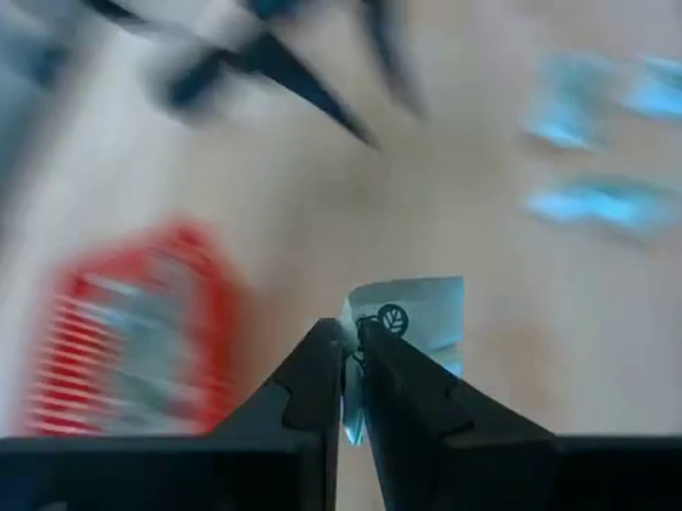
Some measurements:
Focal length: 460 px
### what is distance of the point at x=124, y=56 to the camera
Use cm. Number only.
49.0

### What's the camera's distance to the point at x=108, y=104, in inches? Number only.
17.9

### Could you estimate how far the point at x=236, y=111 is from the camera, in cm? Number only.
37.4

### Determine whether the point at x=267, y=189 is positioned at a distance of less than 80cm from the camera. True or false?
true

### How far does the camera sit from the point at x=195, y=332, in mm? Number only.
247

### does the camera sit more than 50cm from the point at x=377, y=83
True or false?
false

